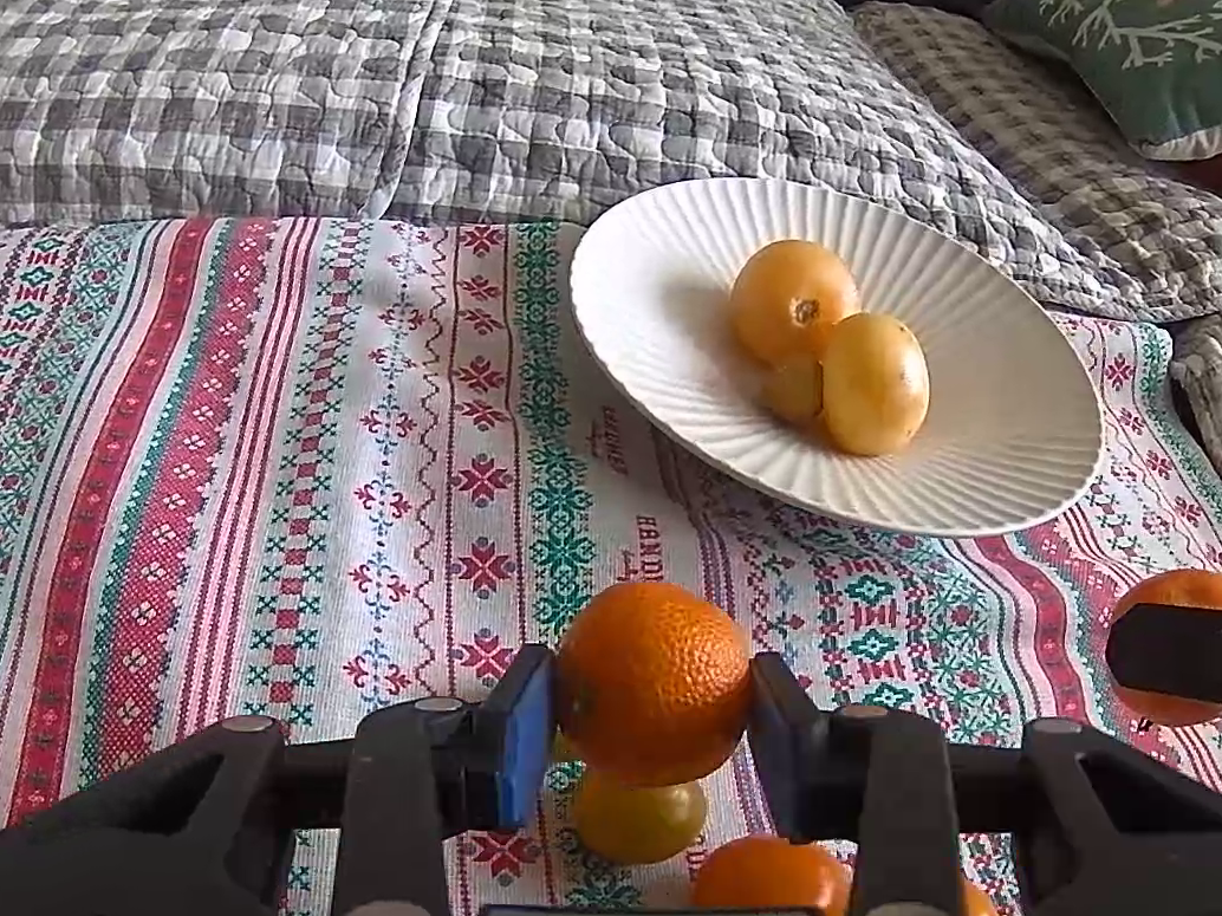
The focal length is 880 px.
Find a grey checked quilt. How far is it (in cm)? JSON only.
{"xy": [264, 47], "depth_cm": 34.8}
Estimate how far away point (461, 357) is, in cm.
31.1
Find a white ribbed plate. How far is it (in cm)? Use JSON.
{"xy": [665, 319], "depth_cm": 32.9}
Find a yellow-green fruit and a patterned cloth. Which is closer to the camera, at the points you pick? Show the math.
Yellow-green fruit: at (638, 822), depth ≈ 19.4 cm
Patterned cloth: at (145, 485), depth ≈ 24.0 cm
Depths: 19.4 < 24.0
Closer to the camera: yellow-green fruit
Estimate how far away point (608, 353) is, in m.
0.277
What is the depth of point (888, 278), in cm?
38.1
